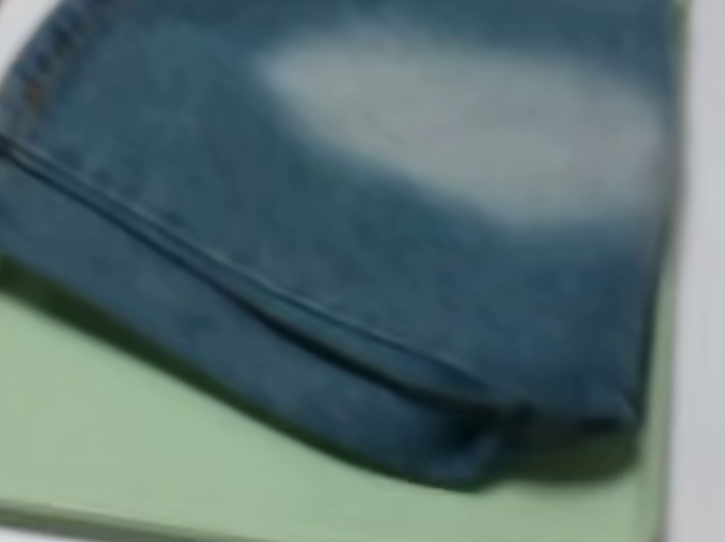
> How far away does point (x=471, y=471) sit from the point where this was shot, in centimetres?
About 42.5 centimetres.
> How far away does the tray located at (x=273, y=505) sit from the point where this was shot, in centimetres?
About 42.9 centimetres.
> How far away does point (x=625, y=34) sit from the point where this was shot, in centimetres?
About 52.0 centimetres.
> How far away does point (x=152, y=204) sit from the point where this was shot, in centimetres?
About 45.2 centimetres.
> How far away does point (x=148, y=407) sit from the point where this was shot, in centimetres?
About 45.2 centimetres.
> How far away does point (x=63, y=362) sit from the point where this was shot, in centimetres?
About 46.3 centimetres.
